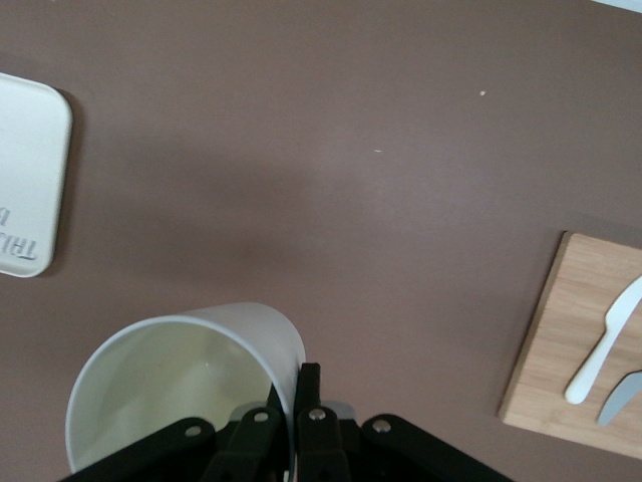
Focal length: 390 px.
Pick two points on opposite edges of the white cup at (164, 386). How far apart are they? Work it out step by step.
True size ≈ 7.7 cm
Opposite edges: (71, 394), (297, 375)
Apparent size = √((297 − 71)² + (394 − 375)²) = 227 px
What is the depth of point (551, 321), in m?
0.44
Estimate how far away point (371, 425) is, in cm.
11.0
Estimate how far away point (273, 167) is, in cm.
43.3
